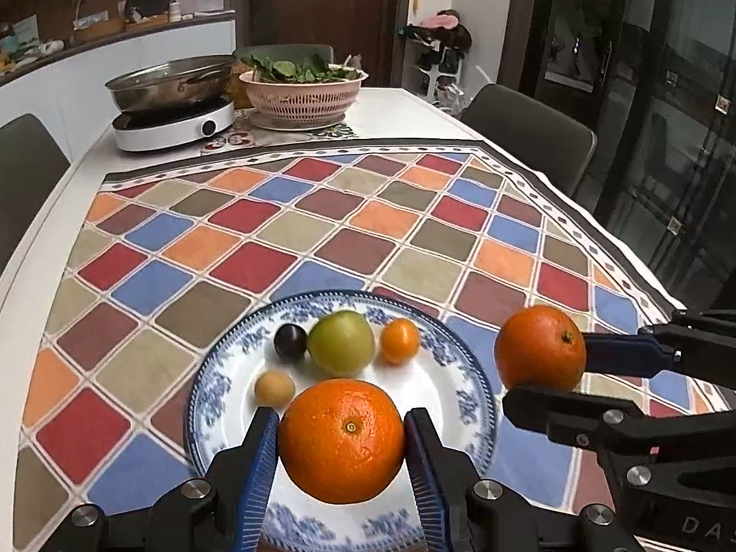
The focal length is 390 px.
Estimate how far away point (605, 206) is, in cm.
124.1
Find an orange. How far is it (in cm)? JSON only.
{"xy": [341, 440], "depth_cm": 10.2}
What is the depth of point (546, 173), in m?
0.636
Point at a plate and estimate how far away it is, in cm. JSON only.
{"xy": [233, 402], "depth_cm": 26.1}
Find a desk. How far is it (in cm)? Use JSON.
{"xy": [52, 246], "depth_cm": 40.1}
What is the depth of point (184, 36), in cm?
126.8
